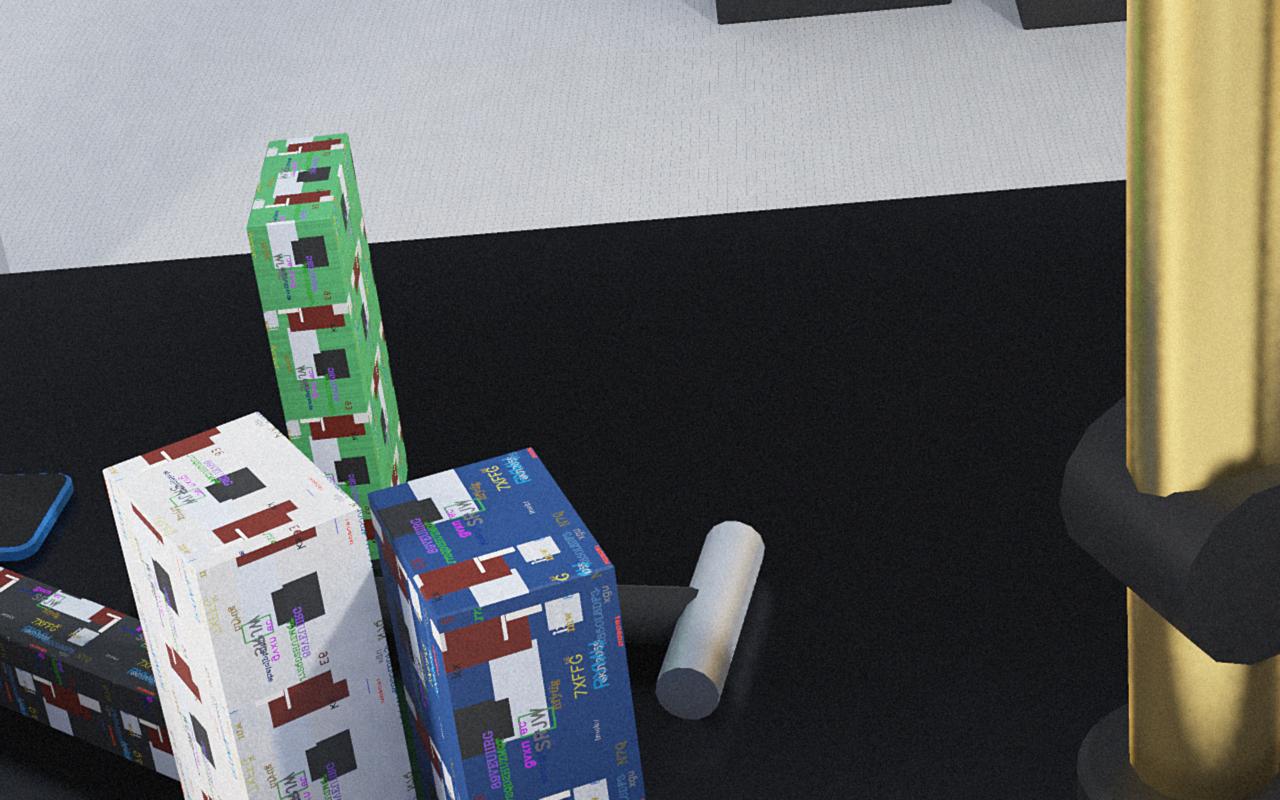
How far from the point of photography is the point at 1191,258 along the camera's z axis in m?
0.808

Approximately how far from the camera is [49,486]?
4.123ft

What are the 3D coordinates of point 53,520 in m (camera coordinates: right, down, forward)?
(-0.288, 0.059, 1.237)

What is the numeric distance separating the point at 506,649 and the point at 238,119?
8.338 feet

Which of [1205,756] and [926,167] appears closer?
[1205,756]

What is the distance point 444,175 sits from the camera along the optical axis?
310.1cm

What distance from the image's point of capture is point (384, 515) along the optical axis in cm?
92.1

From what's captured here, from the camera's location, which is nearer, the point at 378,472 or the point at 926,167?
the point at 378,472

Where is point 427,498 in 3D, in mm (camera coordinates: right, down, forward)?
(-78, 36, 928)

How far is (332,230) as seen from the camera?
1.086 meters

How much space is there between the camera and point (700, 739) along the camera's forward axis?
1.036m

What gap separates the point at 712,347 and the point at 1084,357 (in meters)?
0.193

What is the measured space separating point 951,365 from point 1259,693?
1.346ft

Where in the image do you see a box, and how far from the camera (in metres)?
(326, 318), 1.107 metres

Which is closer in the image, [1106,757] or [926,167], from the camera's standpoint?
[1106,757]

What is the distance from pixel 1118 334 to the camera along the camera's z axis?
4.233 feet

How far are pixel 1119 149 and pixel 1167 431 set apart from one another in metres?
2.171

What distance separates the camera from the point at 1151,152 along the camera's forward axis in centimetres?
80.0
